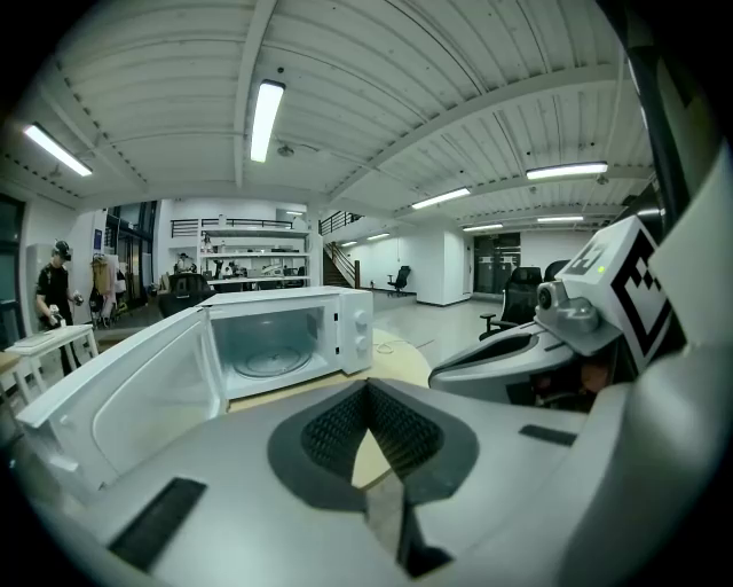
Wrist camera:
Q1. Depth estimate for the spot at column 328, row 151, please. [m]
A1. Roughly 1.875 metres.

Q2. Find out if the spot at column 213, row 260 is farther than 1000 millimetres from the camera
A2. Yes.

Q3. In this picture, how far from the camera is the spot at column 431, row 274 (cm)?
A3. Roughly 518.9 centimetres.

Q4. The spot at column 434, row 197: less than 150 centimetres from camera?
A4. No.

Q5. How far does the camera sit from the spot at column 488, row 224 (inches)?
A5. Roughly 177.3 inches.

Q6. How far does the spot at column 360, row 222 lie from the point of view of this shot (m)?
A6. Roughly 5.557 metres.

